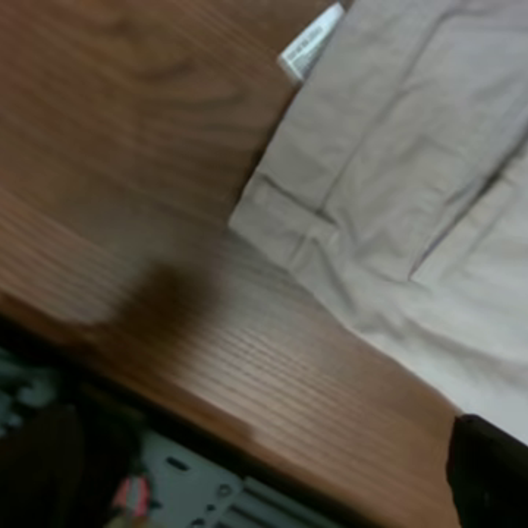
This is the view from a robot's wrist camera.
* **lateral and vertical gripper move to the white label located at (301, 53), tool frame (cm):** right by 1.7 and up by 6.3
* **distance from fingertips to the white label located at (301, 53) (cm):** 20.0
